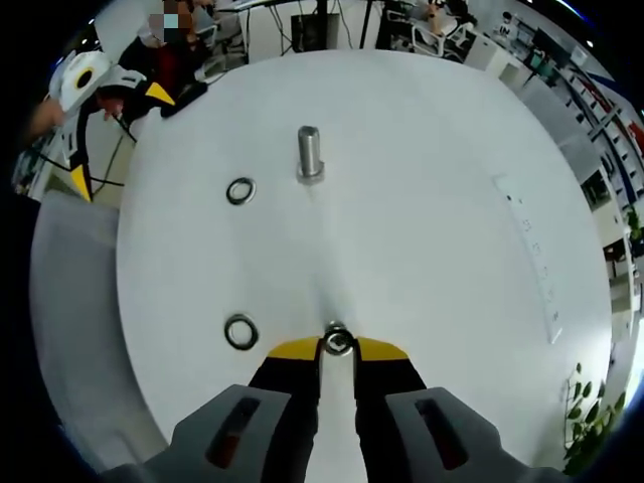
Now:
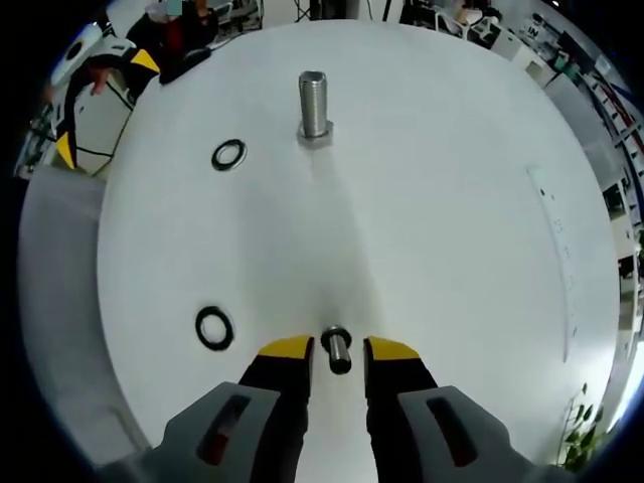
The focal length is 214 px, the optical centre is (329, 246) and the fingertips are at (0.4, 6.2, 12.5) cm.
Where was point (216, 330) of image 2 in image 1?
[243, 334]
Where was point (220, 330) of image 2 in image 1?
[247, 333]
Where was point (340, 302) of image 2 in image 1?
[337, 307]
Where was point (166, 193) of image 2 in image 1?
[185, 224]
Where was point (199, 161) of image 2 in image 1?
[213, 197]
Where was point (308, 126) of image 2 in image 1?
[305, 167]
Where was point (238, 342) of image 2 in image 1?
[261, 342]
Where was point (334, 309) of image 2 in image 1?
[333, 313]
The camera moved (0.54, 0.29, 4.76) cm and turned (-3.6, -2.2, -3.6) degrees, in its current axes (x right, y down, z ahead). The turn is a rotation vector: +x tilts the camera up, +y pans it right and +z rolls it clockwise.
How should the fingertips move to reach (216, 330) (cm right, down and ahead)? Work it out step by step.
Match in image 1: (243, 334)
Lens distortion: too large to triangulate
Estimated depth ≈ 13.6 cm
Right of the camera ≈ -8.5 cm
Down from the camera ≈ 6.3 cm
Offset = (right, down, depth) - fingertips = (-8.5, 6.3, 13.6) - (0.4, 6.2, 12.5) = (-8.9, 0.1, 1.1) cm
Is that point where the fingertips would close? no
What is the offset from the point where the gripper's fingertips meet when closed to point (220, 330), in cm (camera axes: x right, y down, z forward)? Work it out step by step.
Match in image 1: (247, 333)
Lens distortion: too large to triangulate
Estimated depth ≈ 13.6 cm
Right of the camera ≈ -8.1 cm
Down from the camera ≈ 6.3 cm
Offset = (right, down, depth) - fingertips = (-8.1, 6.3, 13.6) - (0.4, 6.2, 12.5) = (-8.5, 0.1, 1.1) cm
Is that point where the fingertips would close? no
